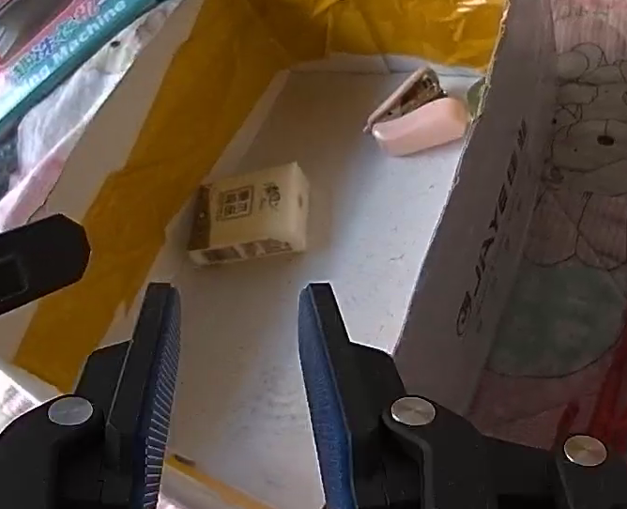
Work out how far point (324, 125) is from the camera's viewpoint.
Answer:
about 411 mm
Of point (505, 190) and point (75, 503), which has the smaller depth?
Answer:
point (75, 503)
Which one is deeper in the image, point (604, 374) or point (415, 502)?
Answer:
point (604, 374)
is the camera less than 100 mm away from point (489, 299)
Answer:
no
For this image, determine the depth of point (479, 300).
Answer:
about 238 mm
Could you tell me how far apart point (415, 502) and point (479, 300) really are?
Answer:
about 171 mm
